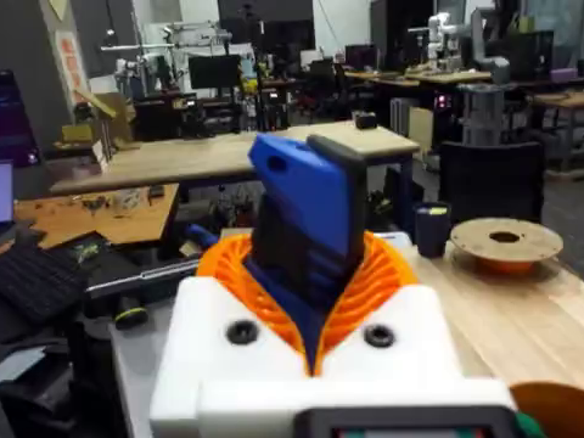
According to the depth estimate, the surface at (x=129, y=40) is 5.649 metres from the camera.
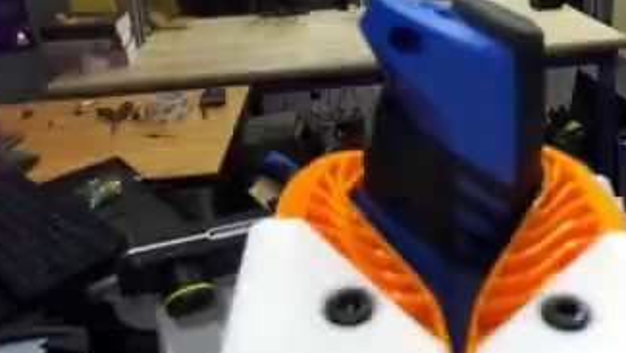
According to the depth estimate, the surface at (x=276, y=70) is 2.182 metres from the camera.
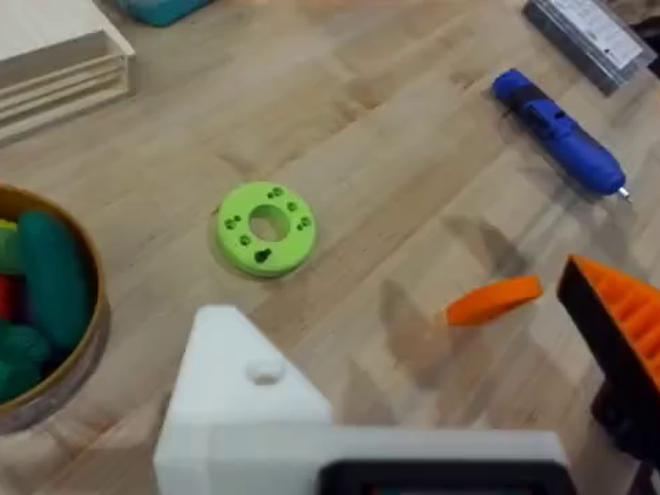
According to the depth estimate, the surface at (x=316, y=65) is 0.575 metres from the camera.
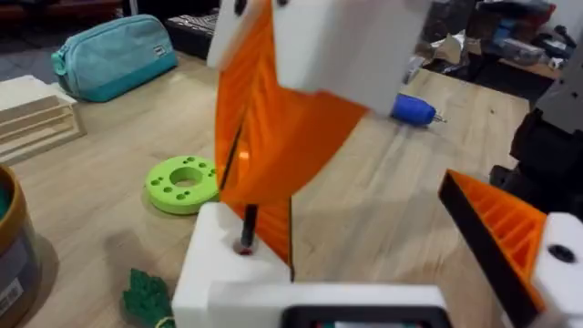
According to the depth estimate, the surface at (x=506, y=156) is 0.573 metres from the camera.
